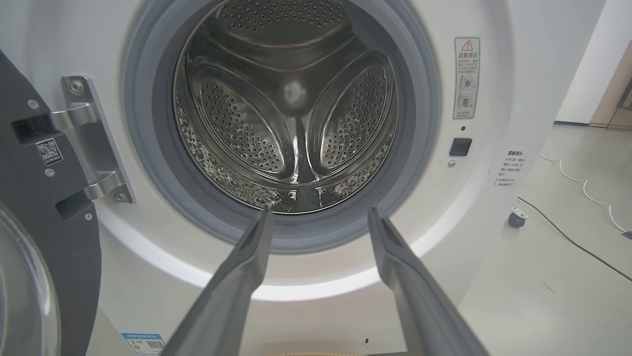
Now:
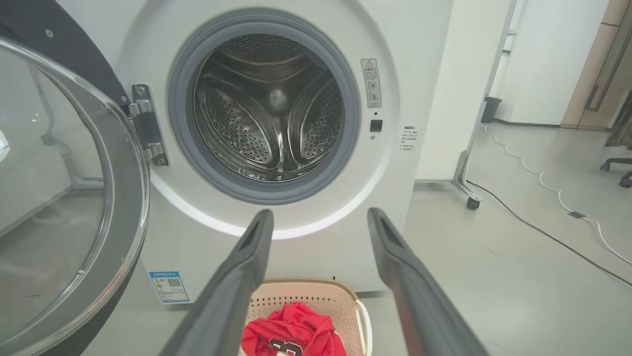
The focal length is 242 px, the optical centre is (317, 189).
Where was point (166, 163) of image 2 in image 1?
[128, 199]
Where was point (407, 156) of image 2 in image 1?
[501, 195]
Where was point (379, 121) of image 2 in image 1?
[466, 141]
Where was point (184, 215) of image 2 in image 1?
[162, 269]
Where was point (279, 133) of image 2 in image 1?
[294, 137]
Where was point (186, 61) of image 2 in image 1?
[149, 33]
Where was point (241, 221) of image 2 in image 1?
hidden
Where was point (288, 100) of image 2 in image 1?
[309, 95]
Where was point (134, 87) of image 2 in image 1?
[65, 81]
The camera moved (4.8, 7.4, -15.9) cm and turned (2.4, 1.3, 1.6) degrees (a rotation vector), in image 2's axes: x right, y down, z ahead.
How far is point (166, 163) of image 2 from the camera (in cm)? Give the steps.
Same point in image 1: (128, 199)
Lens distortion: small
Corrected for the turn = (128, 199) rotated by (-2.4, -1.3, -1.6) degrees = (119, 215)
Shift in y = 215 − 163 = 52 px
Pixels from centre = 215 − 189 = 26 px
Depth = (focal length × move down − pixels from centre × move ahead) ÷ shift = (242 × 7.4 − 26 × (-15.9)) ÷ 52 = (1790.8 − (-413.4)) ÷ 52 = 2204.2 ÷ 52 = 42.4 cm
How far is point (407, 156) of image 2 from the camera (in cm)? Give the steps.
Same point in image 1: (501, 195)
Lens distortion: small
Corrected for the turn = (501, 195) rotated by (-2.4, -1.3, -1.6) degrees = (493, 200)
Shift in x = 493 − 407 = 86 px
Pixels from centre = 493 − 317 = 176 px
Depth = (focal length × move right − pixels from centre × move ahead) ÷ shift = (242 × 4.8 − 176 × (-15.9)) ÷ 86 = (1161.6 − (-2798.4)) ÷ 86 = 3960 ÷ 86 = 46.0 cm
